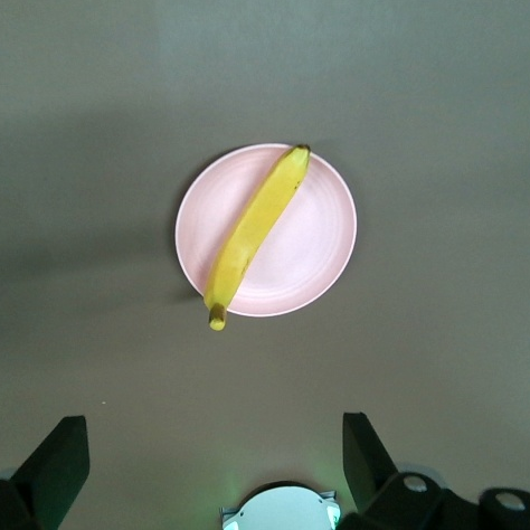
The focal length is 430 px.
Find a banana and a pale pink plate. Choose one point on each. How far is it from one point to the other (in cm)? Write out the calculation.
Banana: at (275, 193), depth ≈ 42.7 cm
Pale pink plate: at (302, 256), depth ≈ 50.2 cm
Difference across the image ≈ 7.1 cm
Depth difference = 50.2 - 42.7 = 7.5 cm
Total distance = √(difference across the image² + depth difference²) = √(7.1² + 7.5²) = 10.3 cm
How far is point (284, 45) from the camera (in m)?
0.413
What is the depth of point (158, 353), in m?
0.541
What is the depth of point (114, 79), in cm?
40.9
